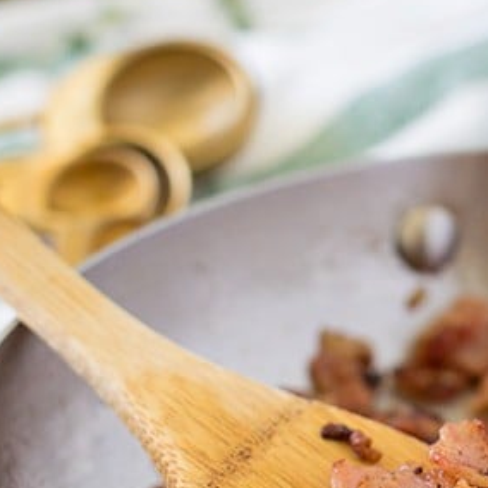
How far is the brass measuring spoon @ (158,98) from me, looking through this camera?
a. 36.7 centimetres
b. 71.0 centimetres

b

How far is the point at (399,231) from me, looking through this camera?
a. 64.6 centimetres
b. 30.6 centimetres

a

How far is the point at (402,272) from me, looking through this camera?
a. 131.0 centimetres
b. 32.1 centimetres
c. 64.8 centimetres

c

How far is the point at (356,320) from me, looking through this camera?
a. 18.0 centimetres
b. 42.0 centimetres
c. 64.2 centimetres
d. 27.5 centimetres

c

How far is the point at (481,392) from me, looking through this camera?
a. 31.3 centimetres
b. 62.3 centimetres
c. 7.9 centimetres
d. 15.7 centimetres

b

